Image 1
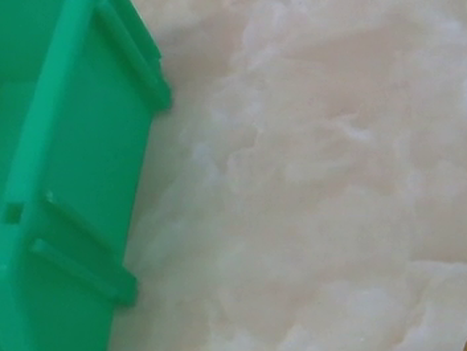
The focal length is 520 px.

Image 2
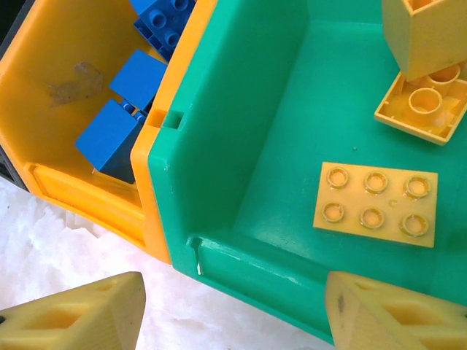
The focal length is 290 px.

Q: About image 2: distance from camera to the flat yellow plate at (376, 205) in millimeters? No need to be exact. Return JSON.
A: {"estimate_mm": 125}
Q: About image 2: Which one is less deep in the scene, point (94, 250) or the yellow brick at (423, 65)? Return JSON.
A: {"estimate": "yellow brick at (423, 65)"}
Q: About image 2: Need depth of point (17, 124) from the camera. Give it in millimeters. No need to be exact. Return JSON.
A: {"estimate_mm": 163}
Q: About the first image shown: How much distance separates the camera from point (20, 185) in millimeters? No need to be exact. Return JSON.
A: {"estimate_mm": 141}
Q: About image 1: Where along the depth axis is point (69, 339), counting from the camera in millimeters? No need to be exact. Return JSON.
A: {"estimate_mm": 165}
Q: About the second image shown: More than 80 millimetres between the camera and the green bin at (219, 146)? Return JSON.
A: {"estimate": true}
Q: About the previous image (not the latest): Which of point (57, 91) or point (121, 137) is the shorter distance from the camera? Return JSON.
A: {"estimate": "point (57, 91)"}
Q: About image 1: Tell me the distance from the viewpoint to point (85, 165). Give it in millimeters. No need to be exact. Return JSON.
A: {"estimate_mm": 177}
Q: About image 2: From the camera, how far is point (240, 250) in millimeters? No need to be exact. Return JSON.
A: {"estimate_mm": 118}
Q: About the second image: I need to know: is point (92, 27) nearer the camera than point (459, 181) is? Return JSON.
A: {"estimate": false}
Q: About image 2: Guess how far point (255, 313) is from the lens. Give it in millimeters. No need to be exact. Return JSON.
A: {"estimate_mm": 151}
